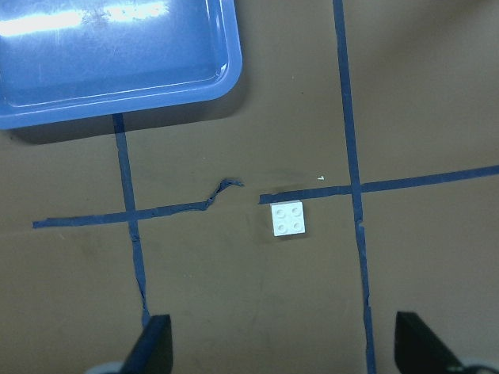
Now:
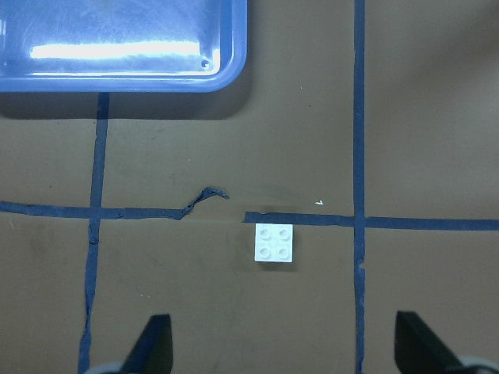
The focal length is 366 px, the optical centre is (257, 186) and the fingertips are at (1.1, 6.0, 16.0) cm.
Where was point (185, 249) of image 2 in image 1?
[214, 233]
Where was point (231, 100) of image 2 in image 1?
[233, 98]
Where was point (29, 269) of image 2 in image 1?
[86, 270]
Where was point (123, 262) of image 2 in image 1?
[164, 252]
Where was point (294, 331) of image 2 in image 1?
[312, 284]
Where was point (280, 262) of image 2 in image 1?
[295, 233]
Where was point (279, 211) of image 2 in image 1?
[287, 190]
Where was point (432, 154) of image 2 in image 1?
[413, 121]
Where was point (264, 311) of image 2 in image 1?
[287, 272]
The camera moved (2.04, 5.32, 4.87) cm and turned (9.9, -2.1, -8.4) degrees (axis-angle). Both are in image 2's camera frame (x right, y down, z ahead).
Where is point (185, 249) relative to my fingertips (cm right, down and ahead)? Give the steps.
In image 1: (214, 233)
Lens distortion: small
Corrected for the turn = (214, 233) rotated by (-9.9, 2.1, 8.4) degrees = (215, 293)
Parallax in y = 293 - 249 = 44 px
Pixels from centre = 293 - 186 = 107 px
Depth = (focal length * move down - pixels from centre * move ahead) / parallax = (366 * 5.32 - 107 * 4.87) / 44 = (1947.12 - 521.09) / 44 = 1426.03 / 44 = 32.4 cm
Right of the camera = (x - centre x) * depth / focal length = (185 - 257) * 32.4 / 366 = -6.4 cm
Down from the camera = (y - centre y) * depth / focal length = (249 - 186) * 32.4 / 366 = 5.6 cm
Offset = (right, down, depth) - fingertips = (-6.4, 5.6, 32.4) - (1.1, 6.0, 16.0) = (-7.5, -0.4, 16.4) cm
Is that point where the fingertips would close? no
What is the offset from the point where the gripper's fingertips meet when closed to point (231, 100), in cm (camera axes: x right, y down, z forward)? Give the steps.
In image 1: (233, 98)
Lens distortion: small
Corrected for the turn = (233, 98) rotated by (-9.9, 2.1, 8.4) degrees = (255, 161)
Parallax in y = 161 - 100 = 61 px
Pixels from centre = 161 - 186 = -25 px
Depth = (focal length * move down - pixels from centre * move ahead) / parallax = (366 * 5.32 - (-25) * 4.87) / 61 = (1947.12 - (-121.75)) / 61 = 2068.87 / 61 = 33.9 cm
Right of the camera = (x - centre x) * depth / focal length = (231 - 257) * 33.9 / 366 = -2.4 cm
Down from the camera = (y - centre y) * depth / focal length = (100 - 186) * 33.9 / 366 = -8.0 cm
Offset = (right, down, depth) - fingertips = (-2.4, -8.0, 33.9) - (1.1, 6.0, 16.0) = (-3.5, -14.0, 17.9) cm
Is that point where the fingertips would close? no
